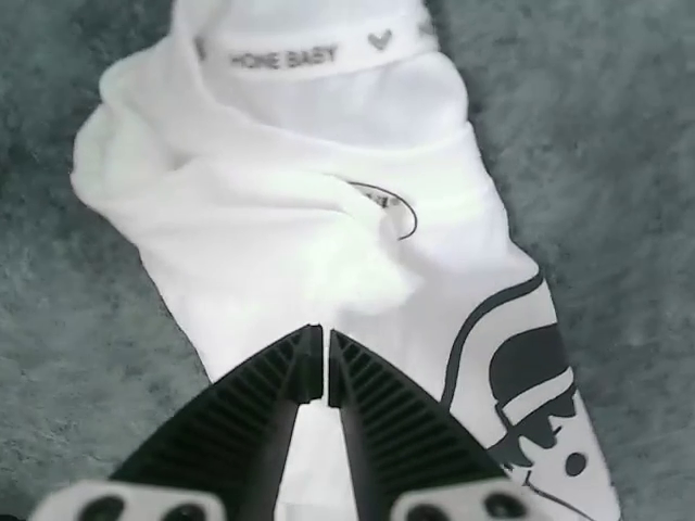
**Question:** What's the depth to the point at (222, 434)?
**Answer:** Estimated at 9 cm.

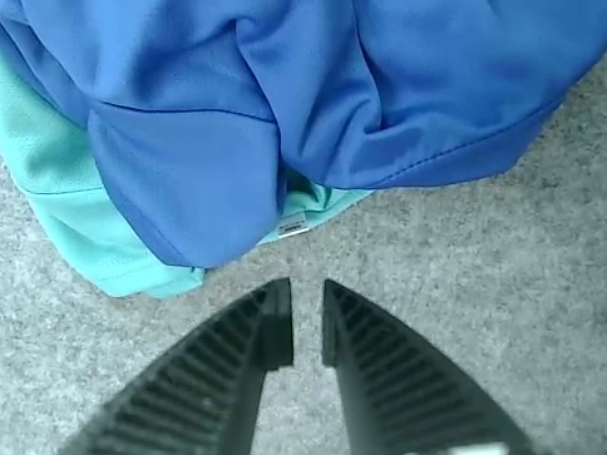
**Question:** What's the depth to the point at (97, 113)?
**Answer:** Estimated at 20 cm.

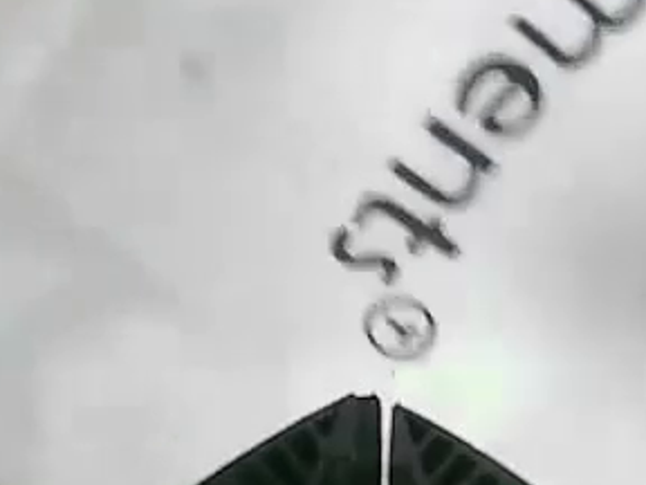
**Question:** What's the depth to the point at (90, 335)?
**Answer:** Estimated at 20 cm.

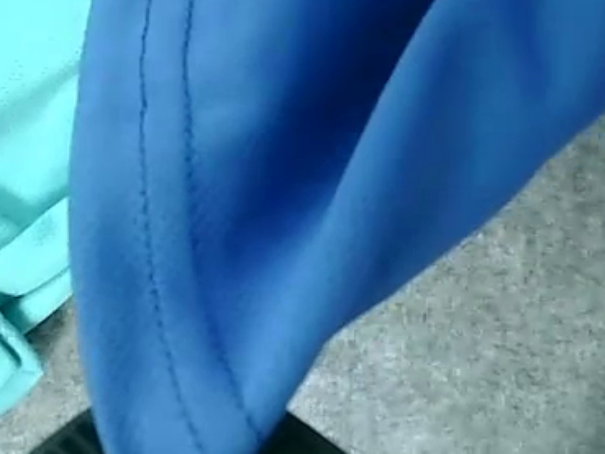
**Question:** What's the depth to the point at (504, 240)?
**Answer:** Estimated at 21 cm.

